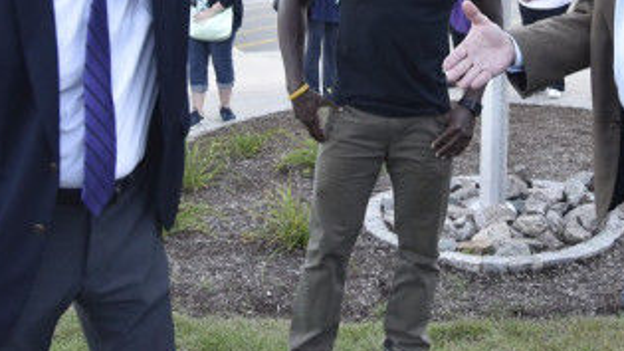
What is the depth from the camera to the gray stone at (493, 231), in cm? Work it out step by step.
Edges: (471, 240), (511, 228)
Physical size across the line of sight ≈ 24.0 cm
Apparent size = √((511 - 471)² + (240 - 228)²) = 42 px
Focal length ≈ 920 px
Depth = focal length · physical size / apparent size = 920 · 24.0 / 42 = 525.7 cm
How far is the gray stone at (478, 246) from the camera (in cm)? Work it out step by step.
Edges: (459, 246), (493, 251)
Physical size across the line of sight ≈ 19.6 cm
Apparent size = √((493 - 459)² + (251 - 246)²) = 34 px
Depth = focal length · physical size / apparent size = 920 · 19.6 / 34 = 530.4 cm
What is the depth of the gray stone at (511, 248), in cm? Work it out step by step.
Edges: (495, 252), (531, 251)
Physical size across the line of sight ≈ 20.5 cm
Apparent size = √((531 - 495)² + (252 - 251)²) = 36 px
Depth = focal length · physical size / apparent size = 920 · 20.5 / 36 = 523.9 cm
